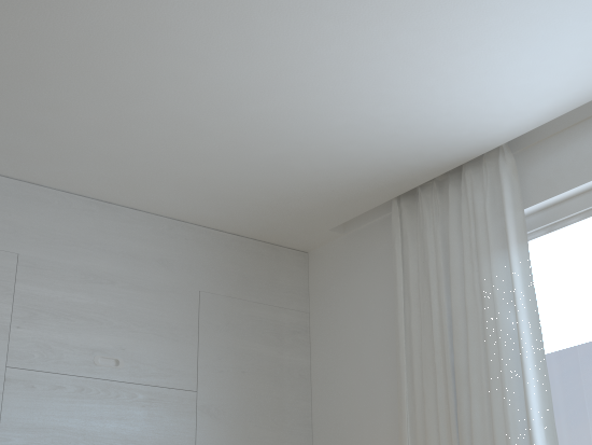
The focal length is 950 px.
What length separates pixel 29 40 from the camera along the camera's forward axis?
289 cm

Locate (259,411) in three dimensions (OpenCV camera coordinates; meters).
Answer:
(-0.15, 0.81, 4.13)

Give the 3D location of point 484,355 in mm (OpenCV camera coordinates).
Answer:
(688, 481, 3452)

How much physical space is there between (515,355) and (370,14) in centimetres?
136

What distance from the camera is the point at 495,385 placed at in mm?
3359

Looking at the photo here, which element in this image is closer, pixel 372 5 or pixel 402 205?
pixel 372 5

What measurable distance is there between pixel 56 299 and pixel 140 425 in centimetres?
59

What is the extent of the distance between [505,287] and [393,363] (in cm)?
68

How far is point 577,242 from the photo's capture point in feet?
11.2

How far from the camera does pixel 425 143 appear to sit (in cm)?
355

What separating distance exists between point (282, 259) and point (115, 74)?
64.2 inches

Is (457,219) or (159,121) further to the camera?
(457,219)

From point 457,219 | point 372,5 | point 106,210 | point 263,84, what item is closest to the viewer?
point 372,5

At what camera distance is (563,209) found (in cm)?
347

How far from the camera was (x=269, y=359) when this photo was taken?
13.9 feet

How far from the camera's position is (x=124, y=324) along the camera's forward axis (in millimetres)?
3862

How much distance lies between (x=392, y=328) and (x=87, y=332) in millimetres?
1231

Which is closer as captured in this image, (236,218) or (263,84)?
(263,84)

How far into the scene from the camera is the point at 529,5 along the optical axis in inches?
108

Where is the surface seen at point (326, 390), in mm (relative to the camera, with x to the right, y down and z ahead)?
(138, 743, 4249)

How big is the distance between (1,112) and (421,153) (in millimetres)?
1523

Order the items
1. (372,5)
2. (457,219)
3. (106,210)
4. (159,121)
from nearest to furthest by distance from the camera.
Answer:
(372,5) < (159,121) < (457,219) < (106,210)

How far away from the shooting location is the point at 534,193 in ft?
11.5
